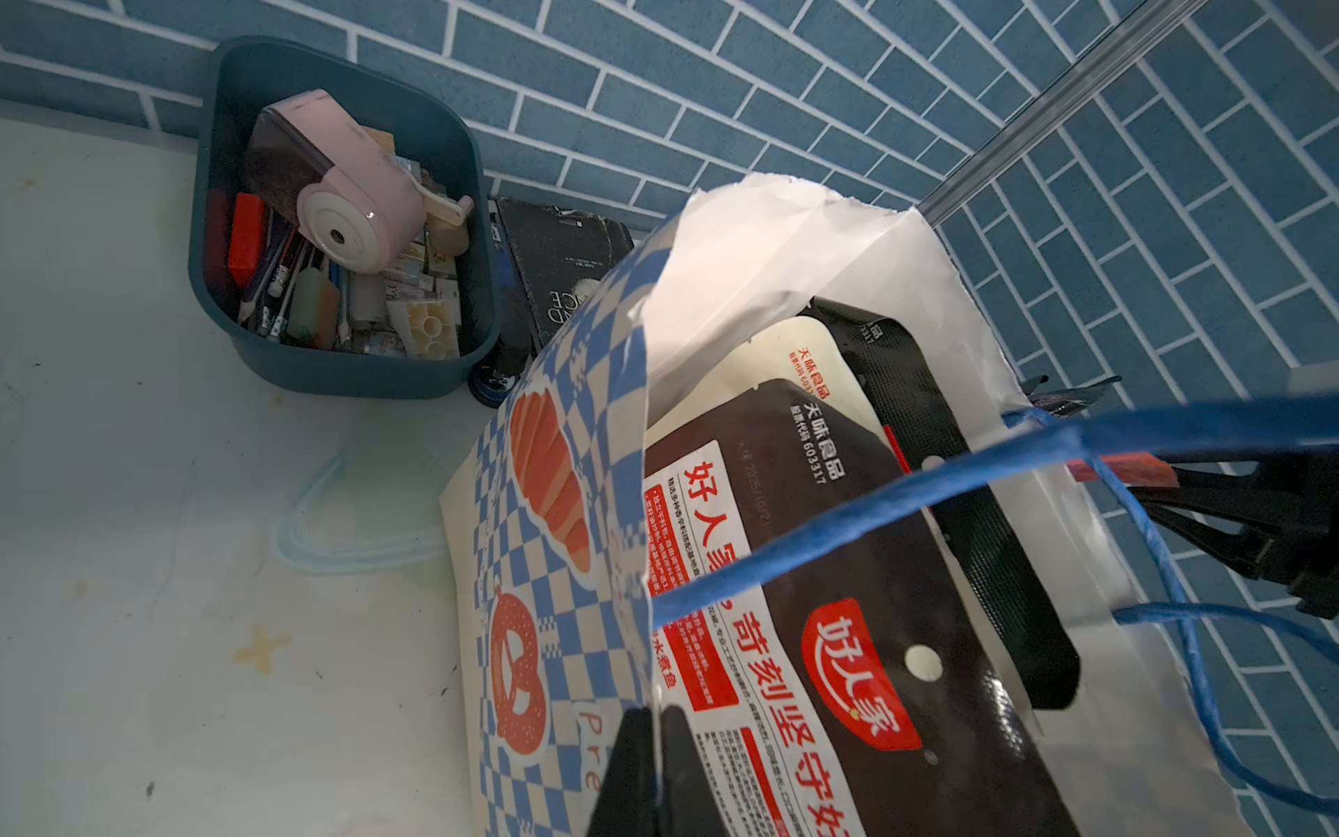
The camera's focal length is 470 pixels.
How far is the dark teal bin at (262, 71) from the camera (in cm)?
33.8
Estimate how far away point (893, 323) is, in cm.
21.3
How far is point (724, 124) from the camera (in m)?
0.488
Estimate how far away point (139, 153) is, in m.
0.321
